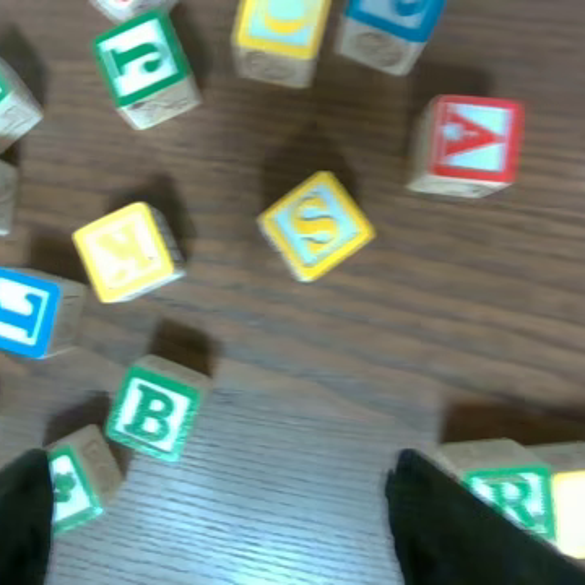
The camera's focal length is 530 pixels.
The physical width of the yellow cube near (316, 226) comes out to 3.2cm.
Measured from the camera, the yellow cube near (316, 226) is 19.1cm away.
